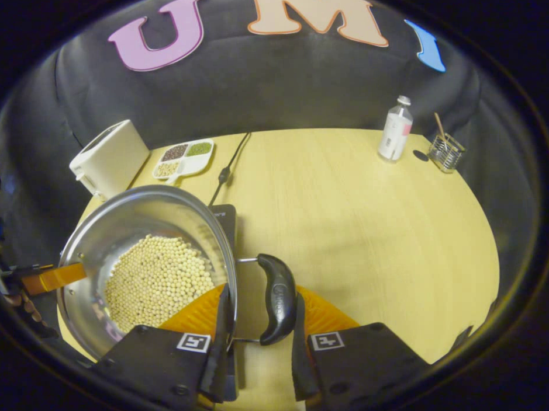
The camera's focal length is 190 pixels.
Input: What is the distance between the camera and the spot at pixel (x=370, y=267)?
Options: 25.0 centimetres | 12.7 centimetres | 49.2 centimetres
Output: 25.0 centimetres
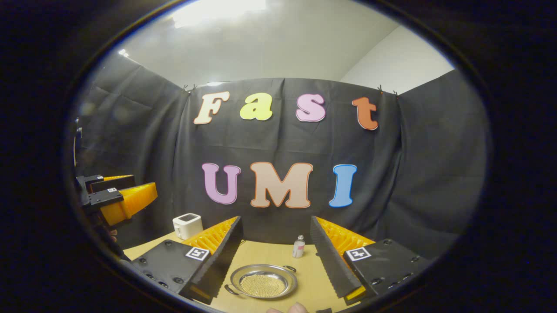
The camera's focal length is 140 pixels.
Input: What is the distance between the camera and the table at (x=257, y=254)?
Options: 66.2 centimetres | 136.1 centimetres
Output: 66.2 centimetres
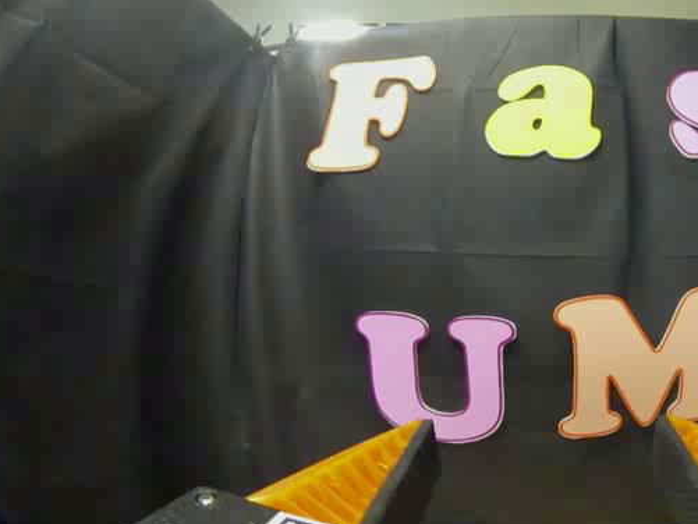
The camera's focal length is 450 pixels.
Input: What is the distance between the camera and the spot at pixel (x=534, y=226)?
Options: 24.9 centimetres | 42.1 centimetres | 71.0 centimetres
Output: 71.0 centimetres
